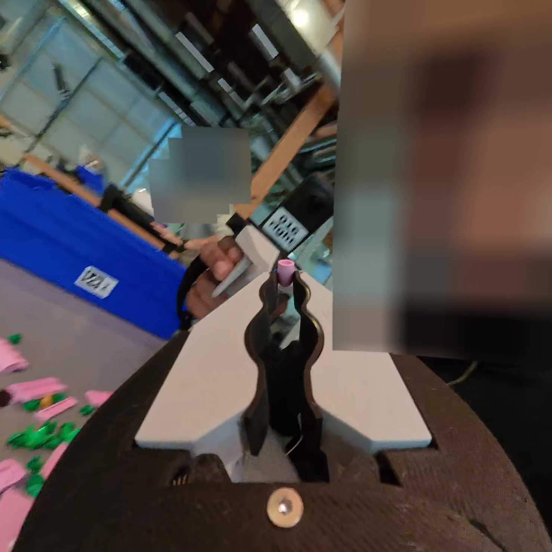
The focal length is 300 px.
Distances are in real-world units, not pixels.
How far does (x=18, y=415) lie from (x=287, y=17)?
2.90 metres

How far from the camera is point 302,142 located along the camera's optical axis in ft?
10.21

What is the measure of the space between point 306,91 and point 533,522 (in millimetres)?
4085

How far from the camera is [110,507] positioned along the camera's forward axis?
0.05 m

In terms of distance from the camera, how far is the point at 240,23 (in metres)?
3.61

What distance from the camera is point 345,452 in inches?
2.57

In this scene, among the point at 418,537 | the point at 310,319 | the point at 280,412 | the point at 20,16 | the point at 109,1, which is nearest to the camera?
the point at 418,537

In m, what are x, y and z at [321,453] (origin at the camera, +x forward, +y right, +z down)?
(0.350, 0.058, 0.221)

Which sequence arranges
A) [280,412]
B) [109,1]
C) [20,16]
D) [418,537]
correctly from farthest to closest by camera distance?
[20,16] > [109,1] > [280,412] > [418,537]

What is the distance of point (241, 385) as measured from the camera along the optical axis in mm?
75

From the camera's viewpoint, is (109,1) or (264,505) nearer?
(264,505)

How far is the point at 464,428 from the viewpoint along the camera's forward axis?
6.2 centimetres

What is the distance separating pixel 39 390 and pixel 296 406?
1.024 ft

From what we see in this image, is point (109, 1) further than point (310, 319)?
Yes

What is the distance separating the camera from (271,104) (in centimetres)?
405.1

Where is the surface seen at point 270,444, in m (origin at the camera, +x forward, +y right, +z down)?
(0.377, -0.005, 0.223)

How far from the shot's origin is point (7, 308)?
302 mm

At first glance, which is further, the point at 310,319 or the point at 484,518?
the point at 310,319

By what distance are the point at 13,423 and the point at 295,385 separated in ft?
1.06

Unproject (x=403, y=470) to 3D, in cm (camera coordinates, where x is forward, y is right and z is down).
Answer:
(5.5, 2.5, 3.8)

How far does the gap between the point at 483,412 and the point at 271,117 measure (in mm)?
4409

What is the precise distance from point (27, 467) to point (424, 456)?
0.679 feet

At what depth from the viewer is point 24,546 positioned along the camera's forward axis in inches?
1.85
